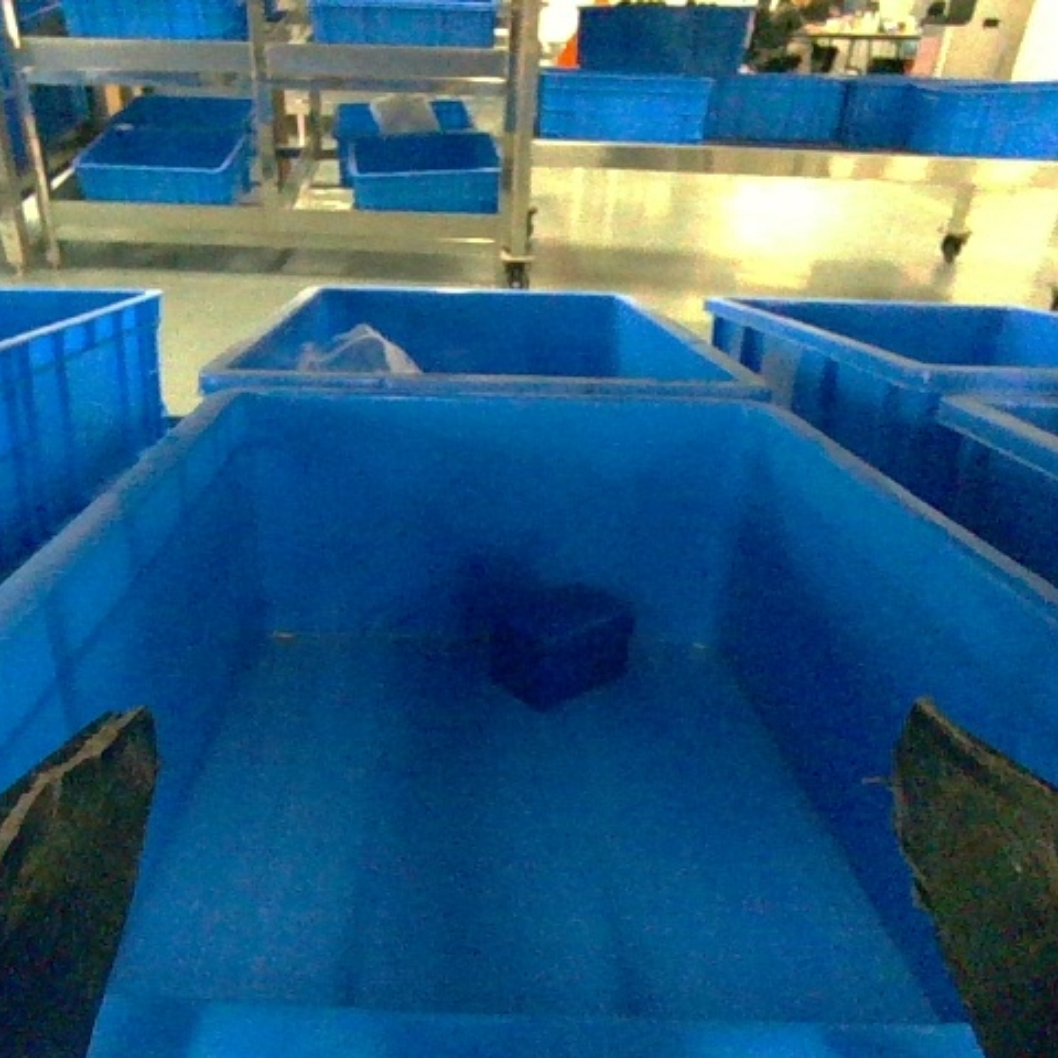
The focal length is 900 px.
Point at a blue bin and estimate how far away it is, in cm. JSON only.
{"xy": [580, 342], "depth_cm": 95.2}
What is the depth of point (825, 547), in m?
0.404
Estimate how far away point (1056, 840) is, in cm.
7.7
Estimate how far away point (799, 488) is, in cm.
43.8
